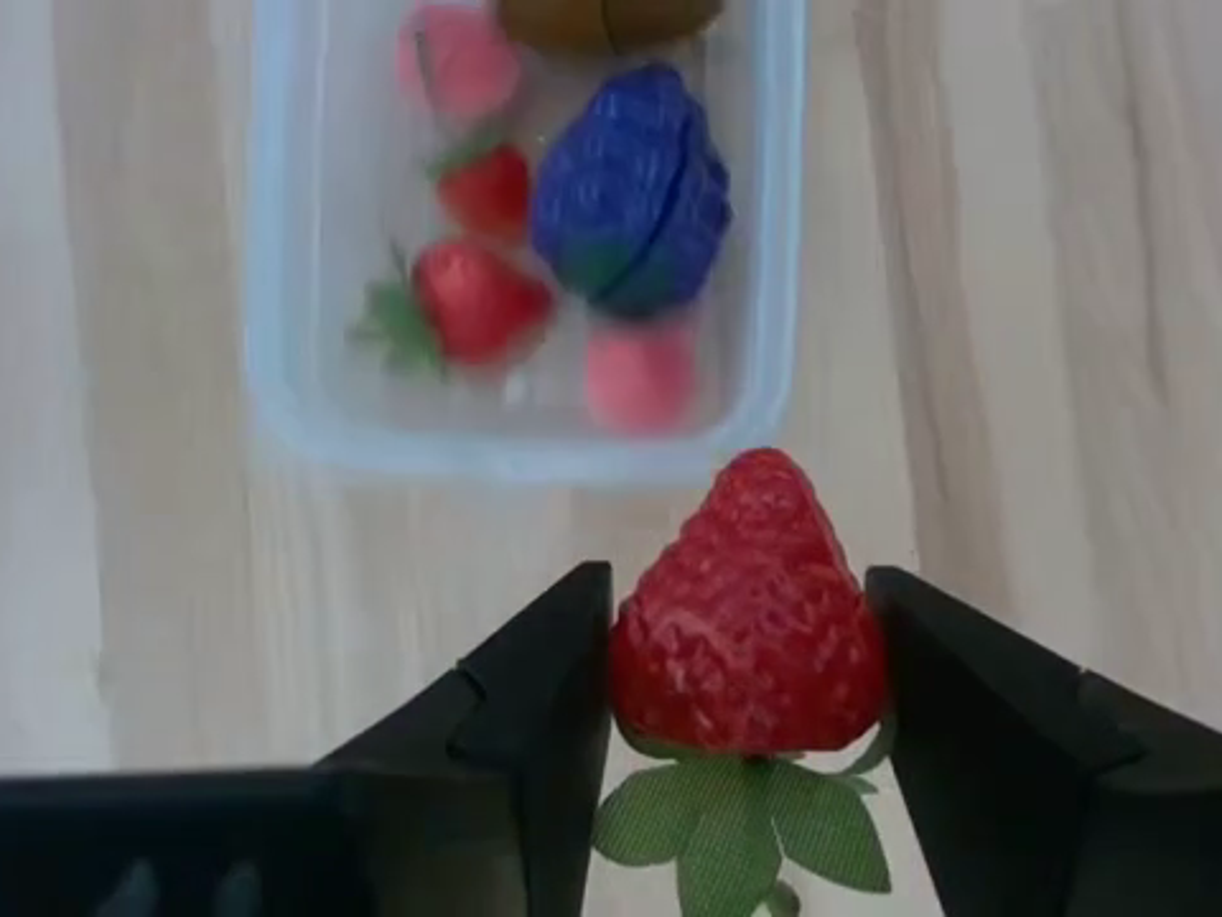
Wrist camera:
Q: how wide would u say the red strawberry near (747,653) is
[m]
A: 0.027
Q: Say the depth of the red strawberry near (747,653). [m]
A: 0.085
